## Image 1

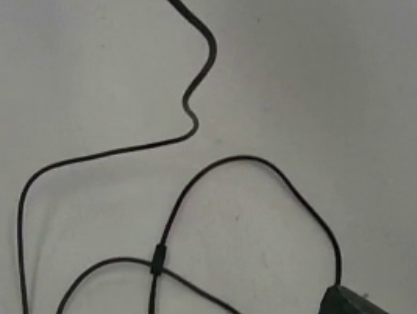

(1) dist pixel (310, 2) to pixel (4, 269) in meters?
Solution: 0.329
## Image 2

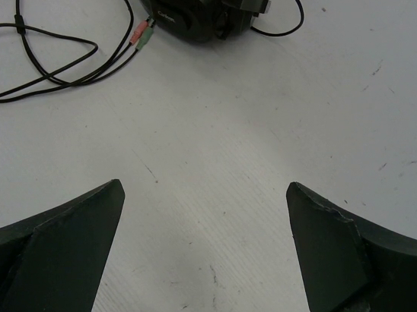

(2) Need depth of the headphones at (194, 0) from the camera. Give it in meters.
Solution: 0.286
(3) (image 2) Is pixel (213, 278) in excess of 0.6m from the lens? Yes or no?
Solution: no
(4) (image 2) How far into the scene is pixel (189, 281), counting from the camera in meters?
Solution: 0.266
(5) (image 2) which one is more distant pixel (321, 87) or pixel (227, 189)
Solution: pixel (321, 87)
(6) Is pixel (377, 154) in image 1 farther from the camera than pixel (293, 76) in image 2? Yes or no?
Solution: yes
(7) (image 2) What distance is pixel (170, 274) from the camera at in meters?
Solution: 0.266
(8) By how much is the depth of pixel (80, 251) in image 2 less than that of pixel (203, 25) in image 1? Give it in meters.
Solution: 0.421
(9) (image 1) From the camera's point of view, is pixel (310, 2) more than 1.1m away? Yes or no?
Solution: no
